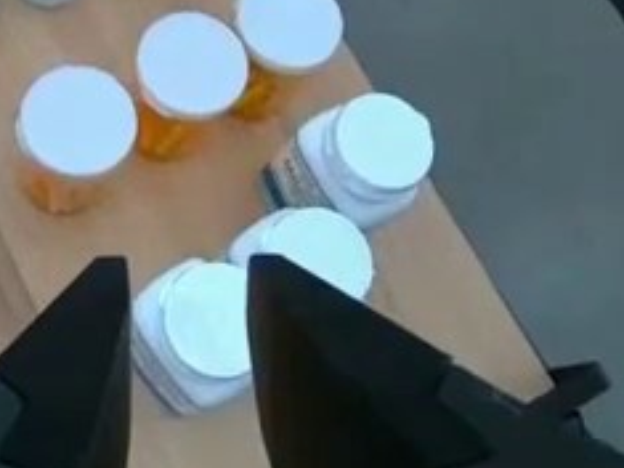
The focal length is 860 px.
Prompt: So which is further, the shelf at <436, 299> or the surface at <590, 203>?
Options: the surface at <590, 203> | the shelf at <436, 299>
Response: the surface at <590, 203>

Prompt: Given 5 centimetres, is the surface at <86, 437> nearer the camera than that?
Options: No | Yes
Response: No

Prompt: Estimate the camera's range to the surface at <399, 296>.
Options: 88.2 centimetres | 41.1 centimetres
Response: 41.1 centimetres

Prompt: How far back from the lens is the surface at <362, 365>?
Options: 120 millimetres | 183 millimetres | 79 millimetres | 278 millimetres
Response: 79 millimetres

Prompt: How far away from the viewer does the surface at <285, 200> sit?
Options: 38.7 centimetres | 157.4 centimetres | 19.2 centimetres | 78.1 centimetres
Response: 38.7 centimetres

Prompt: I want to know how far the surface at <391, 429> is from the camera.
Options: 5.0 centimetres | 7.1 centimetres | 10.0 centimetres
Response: 7.1 centimetres

